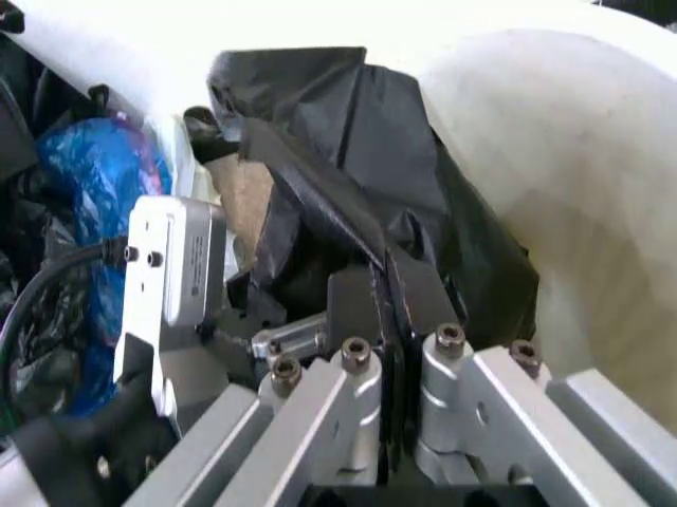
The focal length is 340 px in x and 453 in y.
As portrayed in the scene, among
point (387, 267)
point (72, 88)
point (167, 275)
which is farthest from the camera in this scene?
point (72, 88)

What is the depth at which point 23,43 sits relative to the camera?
1.769 ft

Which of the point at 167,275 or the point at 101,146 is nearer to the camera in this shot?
the point at 167,275

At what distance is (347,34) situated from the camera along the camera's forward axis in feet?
1.532

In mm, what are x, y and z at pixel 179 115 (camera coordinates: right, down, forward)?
(-291, -202, 643)

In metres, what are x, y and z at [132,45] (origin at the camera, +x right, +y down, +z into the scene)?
(-0.309, -0.245, 0.521)

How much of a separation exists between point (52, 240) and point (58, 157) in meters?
0.126

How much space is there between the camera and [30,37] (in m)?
0.530

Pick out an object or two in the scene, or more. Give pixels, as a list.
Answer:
- bag (349,138)

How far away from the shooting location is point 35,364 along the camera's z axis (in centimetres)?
47.6

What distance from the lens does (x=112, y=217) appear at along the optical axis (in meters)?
0.532

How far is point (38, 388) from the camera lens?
485mm

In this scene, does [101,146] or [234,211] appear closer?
[101,146]

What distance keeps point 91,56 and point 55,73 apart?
0.096 metres

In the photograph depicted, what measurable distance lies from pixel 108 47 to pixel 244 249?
31.7cm

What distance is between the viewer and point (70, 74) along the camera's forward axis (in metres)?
0.587

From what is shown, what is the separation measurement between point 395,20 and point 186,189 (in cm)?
39.3

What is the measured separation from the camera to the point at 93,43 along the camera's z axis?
527mm
